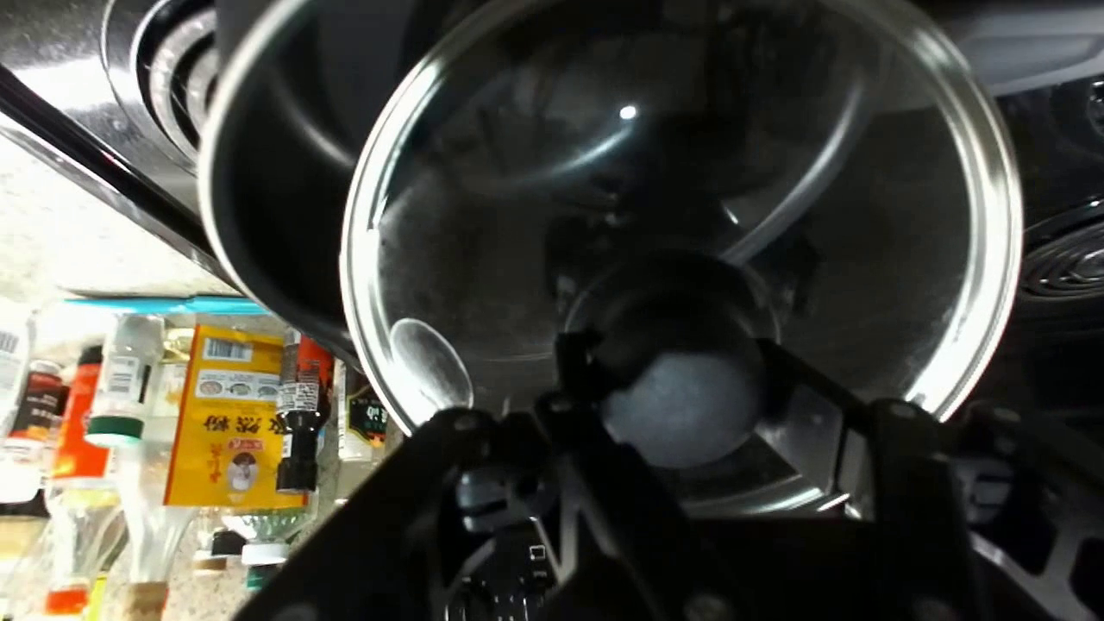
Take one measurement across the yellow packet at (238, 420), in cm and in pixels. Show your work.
True size ~ 16.7 cm
Endpoints: (235, 507), (242, 332)
Size in pixels = sqrt((242 - 235)**2 + (507 - 332)**2) = 175 px
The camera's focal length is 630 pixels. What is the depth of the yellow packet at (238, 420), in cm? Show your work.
Distance from the camera = focal length * true size / size in pixels = 630 * 16.7 / 175 = 60.1 cm
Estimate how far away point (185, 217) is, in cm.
36.1
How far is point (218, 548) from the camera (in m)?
0.640
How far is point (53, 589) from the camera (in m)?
0.590
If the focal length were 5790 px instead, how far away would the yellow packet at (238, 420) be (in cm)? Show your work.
Distance from the camera = focal length * true size / size in pixels = 5790 * 16.7 / 175 = 552.5 cm
